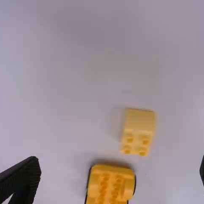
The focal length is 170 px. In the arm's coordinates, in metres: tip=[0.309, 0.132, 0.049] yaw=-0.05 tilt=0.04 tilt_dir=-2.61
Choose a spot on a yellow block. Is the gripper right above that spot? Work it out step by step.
Yellow block: at (139, 131)
Where the gripper would land: (122, 99)
Error right in the picture ≈ 0.016 m
Error up in the picture ≈ -0.026 m
Picture right, in the arm's axes = (cos(yaw), sin(yaw)) = (cos(-0.05), sin(-0.05)) = (0.999, -0.050)
Picture up, in the arm's axes = (-sin(yaw), cos(yaw)) = (0.050, 0.999)
Move = error right · picture right + error up · picture up = 0.016 · (0.999, -0.050) + (-0.026) · (0.050, 0.999) = (0.015, -0.027) m
Goal = tip + move = (0.309, 0.132) + (0.015, -0.027) = (0.324, 0.105) m
Distance to move = √(0.015² + (-0.027)²) = 0.031 m
Lined up (within 0.02 m)? 0.031 ≥ 0.02, so no
